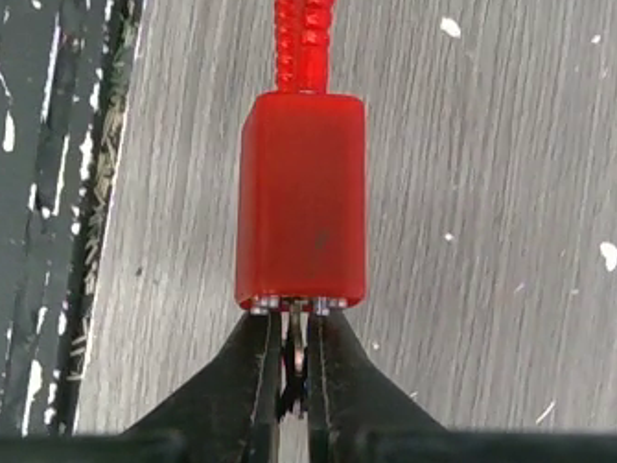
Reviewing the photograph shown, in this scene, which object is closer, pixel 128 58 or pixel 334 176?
pixel 334 176

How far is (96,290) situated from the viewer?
0.885 feet

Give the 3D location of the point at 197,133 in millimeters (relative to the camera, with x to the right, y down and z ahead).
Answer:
(-41, -37, 271)

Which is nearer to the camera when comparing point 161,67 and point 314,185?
point 314,185

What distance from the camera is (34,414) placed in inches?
10.57

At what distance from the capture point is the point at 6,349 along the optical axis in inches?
10.53

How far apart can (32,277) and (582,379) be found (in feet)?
0.697

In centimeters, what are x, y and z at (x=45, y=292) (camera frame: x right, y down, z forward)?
(-9.8, 2.3, 26.8)

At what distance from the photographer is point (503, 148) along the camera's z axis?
277 millimetres

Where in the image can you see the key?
[299, 355]

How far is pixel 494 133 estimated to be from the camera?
276 mm

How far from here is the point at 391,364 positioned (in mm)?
275

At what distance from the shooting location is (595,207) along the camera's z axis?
0.913 ft

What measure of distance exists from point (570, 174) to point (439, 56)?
68mm

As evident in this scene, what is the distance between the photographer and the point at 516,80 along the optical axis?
0.908ft

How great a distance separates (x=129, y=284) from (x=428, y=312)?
113 mm

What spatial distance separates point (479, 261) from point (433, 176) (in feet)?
0.121
